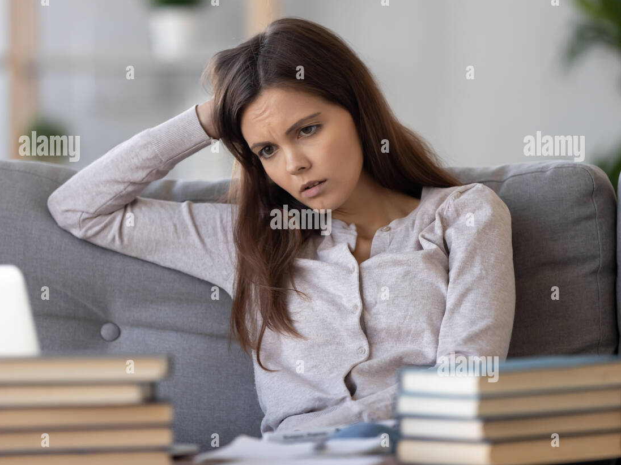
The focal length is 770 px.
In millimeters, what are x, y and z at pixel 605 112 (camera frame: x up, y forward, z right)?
(576, 3726, 1413)

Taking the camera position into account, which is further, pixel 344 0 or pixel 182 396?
pixel 344 0

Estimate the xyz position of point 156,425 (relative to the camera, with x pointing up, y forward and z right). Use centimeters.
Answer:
(-17, 68, -14)

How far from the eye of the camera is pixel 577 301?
1.50 meters

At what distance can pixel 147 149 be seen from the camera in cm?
156

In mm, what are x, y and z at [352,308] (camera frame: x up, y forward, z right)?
(-139, 1414, 76)

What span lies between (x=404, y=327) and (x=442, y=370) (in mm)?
692

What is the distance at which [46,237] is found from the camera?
5.15 ft

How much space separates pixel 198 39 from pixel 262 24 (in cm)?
33

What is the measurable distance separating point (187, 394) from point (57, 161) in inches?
94.9

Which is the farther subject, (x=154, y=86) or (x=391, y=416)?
(x=154, y=86)

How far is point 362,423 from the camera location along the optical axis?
2.96 ft

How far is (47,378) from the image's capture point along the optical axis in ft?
2.17

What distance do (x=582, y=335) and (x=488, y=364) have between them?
0.87 m

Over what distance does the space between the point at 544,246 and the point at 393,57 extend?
8.06 feet

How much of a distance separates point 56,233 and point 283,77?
1.88 feet

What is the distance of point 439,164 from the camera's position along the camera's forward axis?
166 centimetres

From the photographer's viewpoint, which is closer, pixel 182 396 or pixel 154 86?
pixel 182 396

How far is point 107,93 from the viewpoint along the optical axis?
3.83 metres

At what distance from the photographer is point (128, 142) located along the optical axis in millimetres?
1593

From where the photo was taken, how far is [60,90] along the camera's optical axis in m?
3.82

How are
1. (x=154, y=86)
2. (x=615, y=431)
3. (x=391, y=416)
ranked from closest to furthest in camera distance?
(x=615, y=431)
(x=391, y=416)
(x=154, y=86)

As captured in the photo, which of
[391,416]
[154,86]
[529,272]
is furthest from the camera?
[154,86]
